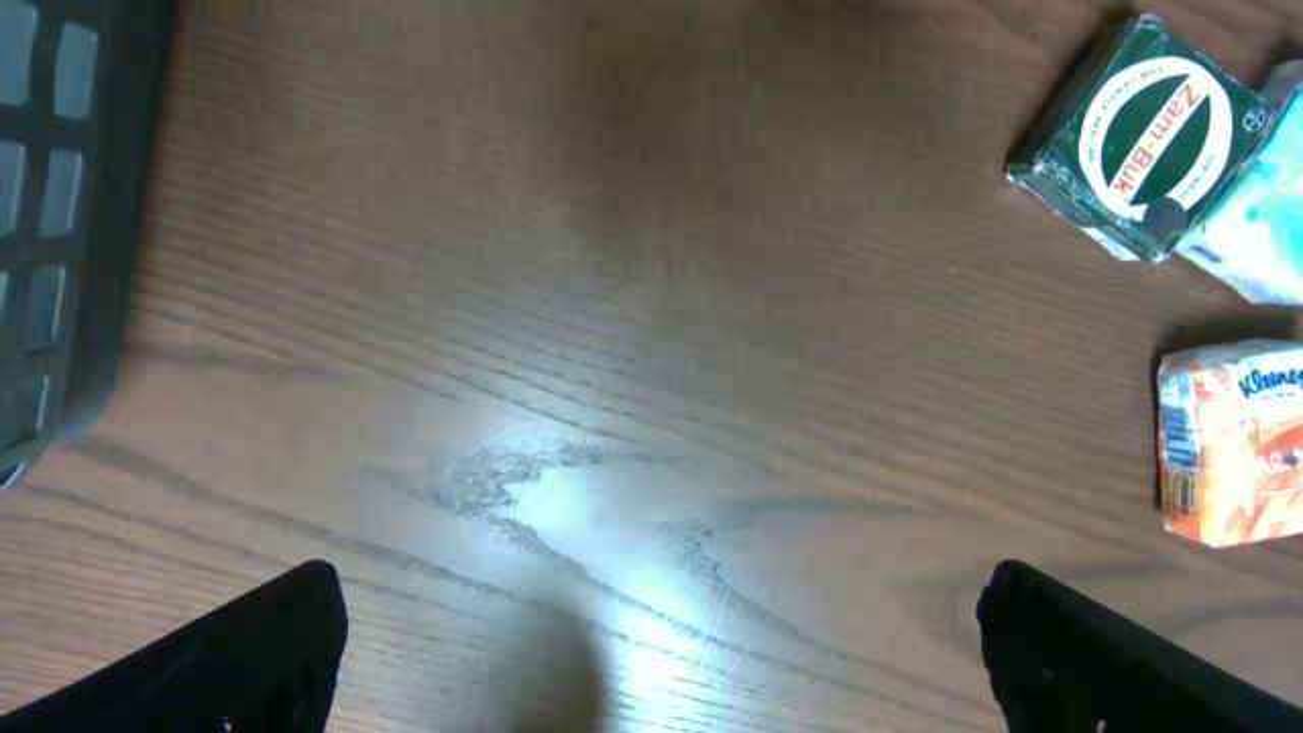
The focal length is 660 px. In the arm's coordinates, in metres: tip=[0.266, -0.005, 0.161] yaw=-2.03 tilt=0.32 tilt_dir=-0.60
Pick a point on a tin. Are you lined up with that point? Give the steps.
Tin: at (1141, 139)
Spot straight below the gripper: (633, 393)
Gap right in the picture ~ 0.178 m
Gap up in the picture ~ 0.096 m
Picture right, in the arm's axes = (cos(yaw), sin(yaw)) = (cos(-2.03), sin(-2.03)) = (-0.443, -0.896)
Picture up, in the arm's axes = (-sin(yaw), cos(yaw)) = (0.896, -0.443)
Move = gap right * picture right + gap up * picture up = 0.178 * (-0.443, -0.896) + 0.096 * (0.896, -0.443) = (0.007, -0.202) m
New position = tip + move = (0.266, -0.005) + (0.007, -0.202) = (0.273, -0.207) m
Length of the move = sqrt(0.007**2 + (-0.202)**2) = 0.202 m
Lined up (within 0.02 m)? 0.202 >= 0.02, so no
